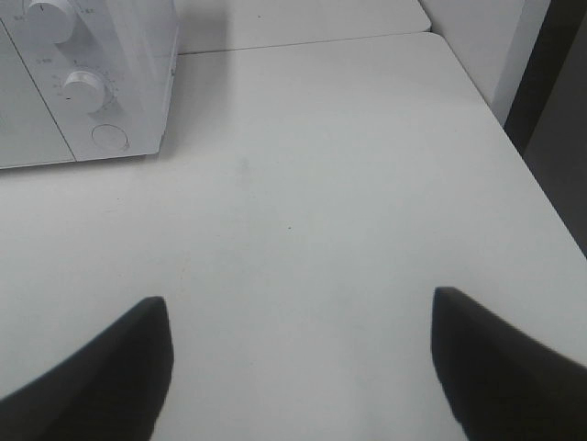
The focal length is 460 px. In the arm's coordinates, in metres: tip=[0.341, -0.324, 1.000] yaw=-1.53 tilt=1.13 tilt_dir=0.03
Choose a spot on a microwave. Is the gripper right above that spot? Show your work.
Microwave: at (82, 84)
Going straight down, the gripper lands: below the picture
Error right in the picture ≈ -0.186 m
Error up in the picture ≈ 0.317 m
Picture right, in the arm's axes = (cos(yaw), sin(yaw)) = (cos(-1.53), sin(-1.53)) = (0.041, -0.999)
Picture up, in the arm's axes = (-sin(yaw), cos(yaw)) = (0.999, 0.041)
Move = error right * picture right + error up * picture up = -0.186 * (0.041, -0.999) + 0.317 * (0.999, 0.041) = (0.309, 0.199) m
Goal = tip + move = (0.341, -0.324) + (0.309, 0.199) = (0.650, -0.125) m
Distance to move = sqrt(0.309^2 + 0.199^2) = 0.368 m
Lined up (within 0.02 m)? 0.368 >= 0.02, so no
